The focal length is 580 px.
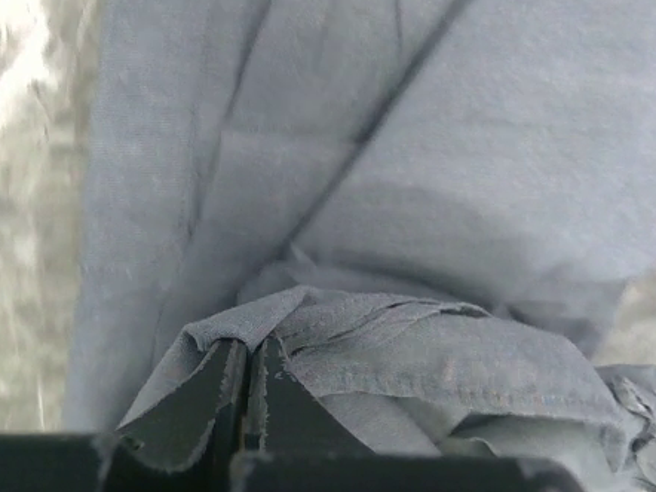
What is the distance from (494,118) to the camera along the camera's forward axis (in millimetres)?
237

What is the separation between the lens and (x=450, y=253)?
0.801ft

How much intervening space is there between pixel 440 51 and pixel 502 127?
0.041m

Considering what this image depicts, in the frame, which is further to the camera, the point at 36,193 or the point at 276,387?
the point at 36,193

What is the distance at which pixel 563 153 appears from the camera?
0.844 ft

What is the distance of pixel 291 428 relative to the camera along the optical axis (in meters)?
0.082

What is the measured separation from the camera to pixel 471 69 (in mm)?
229

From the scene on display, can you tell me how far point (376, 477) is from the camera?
1.27 inches

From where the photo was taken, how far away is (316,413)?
0.089 metres

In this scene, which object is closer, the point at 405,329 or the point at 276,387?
the point at 276,387

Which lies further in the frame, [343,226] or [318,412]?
[343,226]

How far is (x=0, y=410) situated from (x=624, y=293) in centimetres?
30.1

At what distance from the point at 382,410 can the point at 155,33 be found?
0.431 ft

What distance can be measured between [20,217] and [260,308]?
0.084m

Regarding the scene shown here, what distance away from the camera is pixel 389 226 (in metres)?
0.228

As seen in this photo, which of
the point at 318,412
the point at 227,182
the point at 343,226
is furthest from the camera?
the point at 343,226

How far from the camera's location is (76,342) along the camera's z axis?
7.52 inches

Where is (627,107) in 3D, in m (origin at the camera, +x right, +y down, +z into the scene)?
(0.132, -0.061, 0.270)

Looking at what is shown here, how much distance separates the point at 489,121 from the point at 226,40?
108mm

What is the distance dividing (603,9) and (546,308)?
13.4 centimetres

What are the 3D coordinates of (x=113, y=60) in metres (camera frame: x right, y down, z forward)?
(-0.065, -0.056, 0.172)

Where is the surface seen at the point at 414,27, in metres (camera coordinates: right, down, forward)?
(0.031, -0.079, 0.217)

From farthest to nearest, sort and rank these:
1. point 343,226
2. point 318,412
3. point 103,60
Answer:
1. point 343,226
2. point 103,60
3. point 318,412
